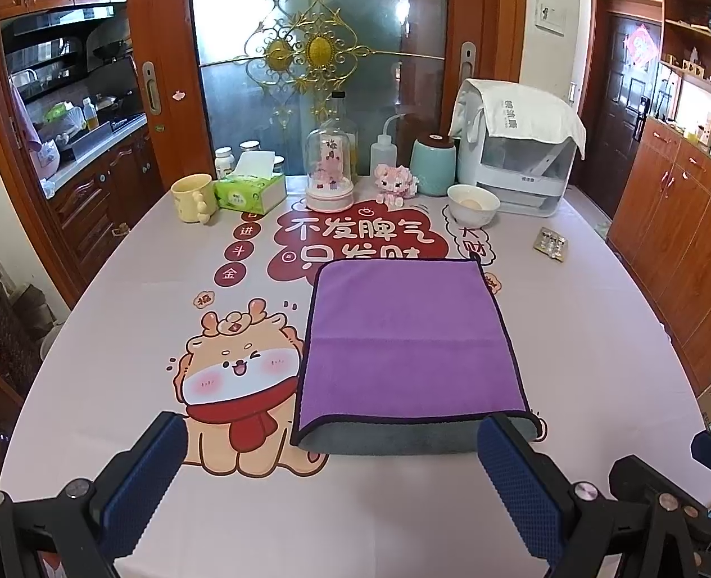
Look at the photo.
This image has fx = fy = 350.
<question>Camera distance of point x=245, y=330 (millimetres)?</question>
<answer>477 millimetres.</answer>
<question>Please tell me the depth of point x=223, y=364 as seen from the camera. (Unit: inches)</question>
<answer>16.9 inches.</answer>
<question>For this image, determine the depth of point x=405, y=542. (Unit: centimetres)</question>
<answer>27.6 centimetres.</answer>
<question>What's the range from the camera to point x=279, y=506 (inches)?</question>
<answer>11.8 inches.</answer>
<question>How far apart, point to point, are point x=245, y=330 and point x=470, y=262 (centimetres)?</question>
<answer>40.1 centimetres.</answer>
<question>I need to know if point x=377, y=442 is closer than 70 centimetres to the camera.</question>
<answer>Yes.</answer>
